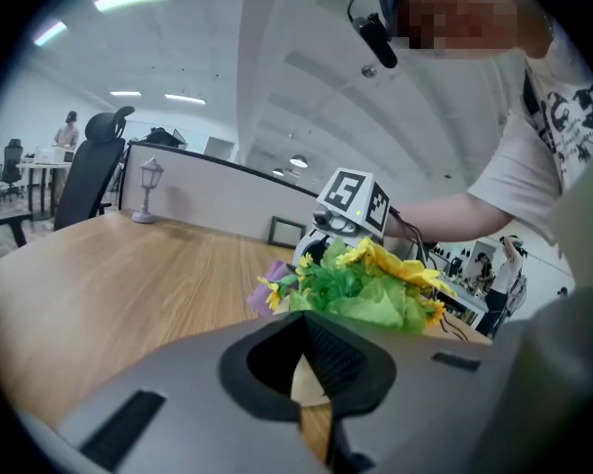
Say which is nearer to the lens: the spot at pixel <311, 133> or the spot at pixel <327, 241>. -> spot at pixel <327, 241>
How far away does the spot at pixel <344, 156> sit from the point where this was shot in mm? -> 4723
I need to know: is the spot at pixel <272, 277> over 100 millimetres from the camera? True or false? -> True.
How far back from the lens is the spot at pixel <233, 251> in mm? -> 387
